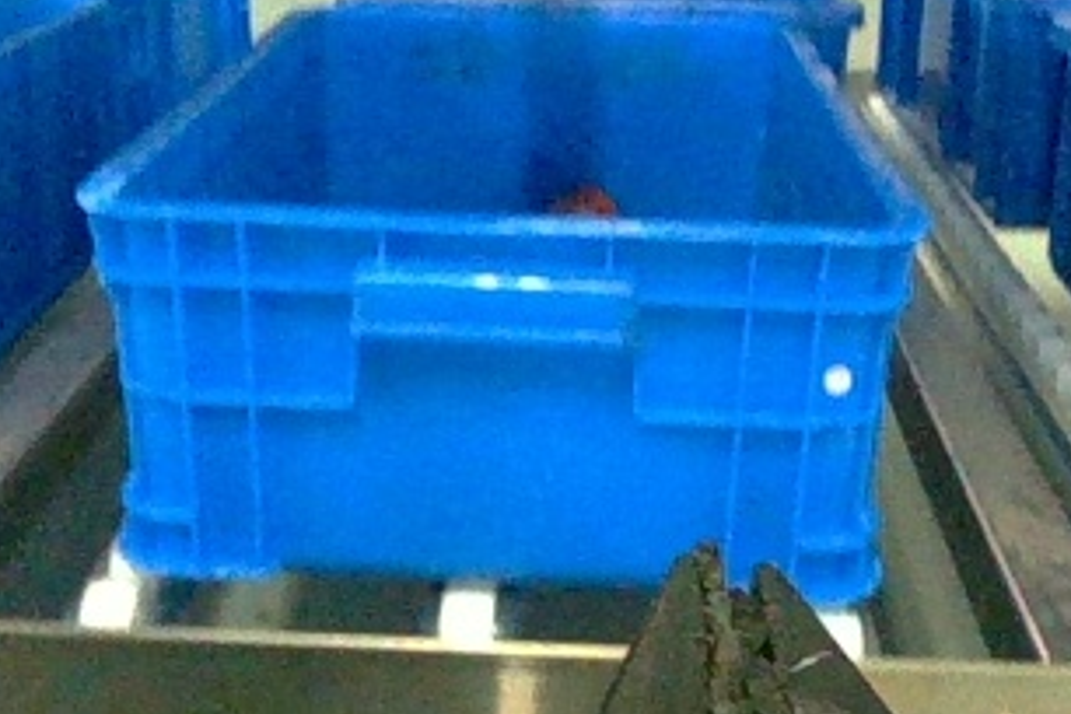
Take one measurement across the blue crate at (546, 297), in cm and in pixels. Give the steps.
Physical span ≈ 29.8 cm
Endpoints: (106, 280), (897, 311)
Span in pixels = √((897 - 106)² + (311 - 280)²) = 792 px
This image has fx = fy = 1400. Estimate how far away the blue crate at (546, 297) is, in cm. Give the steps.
Depth = focal length × physical span / span in pixels = 1400 × 29.8 / 792 = 52.7 cm
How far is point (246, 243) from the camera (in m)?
0.520
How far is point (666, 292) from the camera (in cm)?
52.1
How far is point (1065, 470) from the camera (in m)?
0.723
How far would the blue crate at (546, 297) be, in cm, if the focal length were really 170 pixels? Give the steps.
Depth = focal length × physical span / span in pixels = 170 × 29.8 / 792 = 6.4 cm
